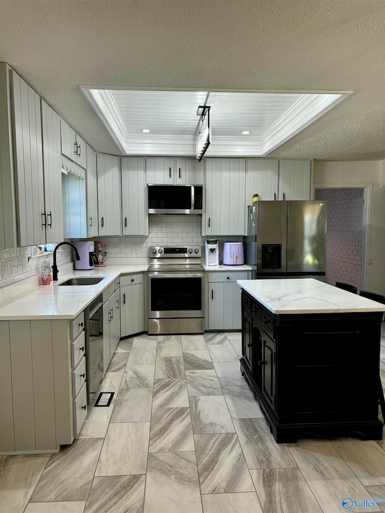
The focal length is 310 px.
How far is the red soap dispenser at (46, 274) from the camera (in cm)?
287.7
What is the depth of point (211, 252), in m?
4.45
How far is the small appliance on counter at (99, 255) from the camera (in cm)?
440.0
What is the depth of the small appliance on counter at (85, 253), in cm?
392.6
